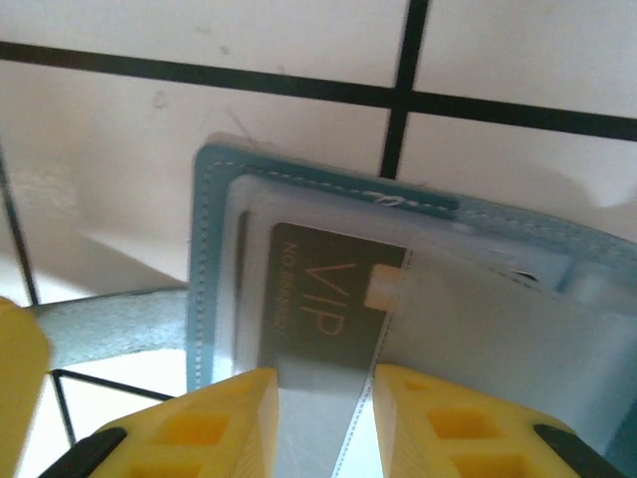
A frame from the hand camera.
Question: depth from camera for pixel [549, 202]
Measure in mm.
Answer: 79 mm.

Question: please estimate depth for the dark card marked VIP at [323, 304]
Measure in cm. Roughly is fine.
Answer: 9 cm.

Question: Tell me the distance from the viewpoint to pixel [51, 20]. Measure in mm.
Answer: 84 mm.

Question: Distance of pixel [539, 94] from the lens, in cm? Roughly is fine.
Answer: 7 cm.

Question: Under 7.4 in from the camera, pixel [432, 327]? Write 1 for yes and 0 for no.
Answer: 1

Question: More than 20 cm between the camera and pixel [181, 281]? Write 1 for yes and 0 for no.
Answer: 0

